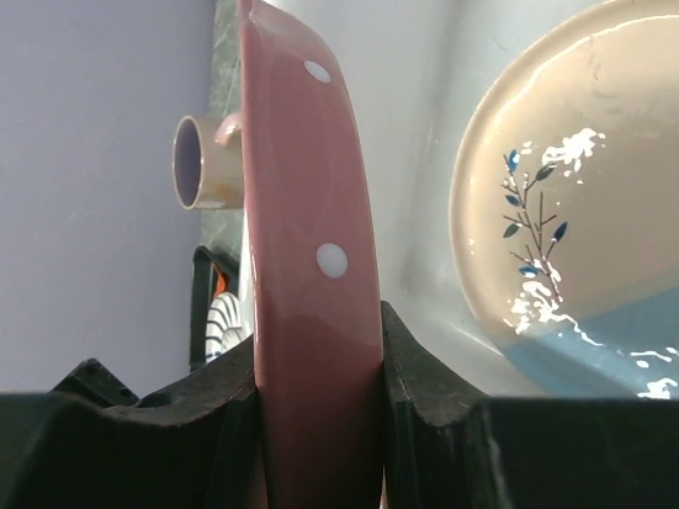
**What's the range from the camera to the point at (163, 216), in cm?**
I'd say 76.9 cm.

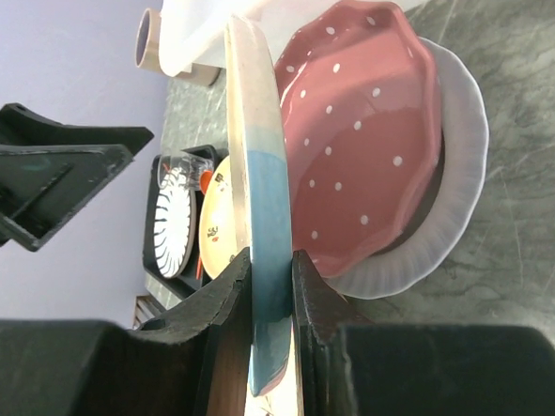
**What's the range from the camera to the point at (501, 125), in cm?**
I'd say 21.8 cm.

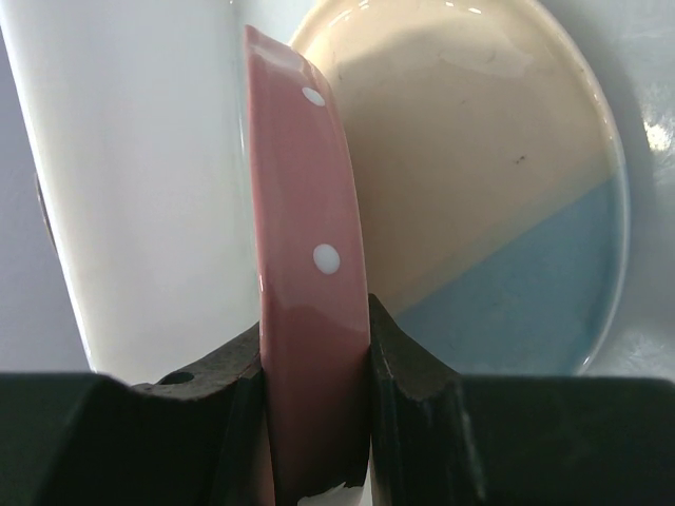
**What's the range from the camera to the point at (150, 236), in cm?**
I'd say 28.4 cm.

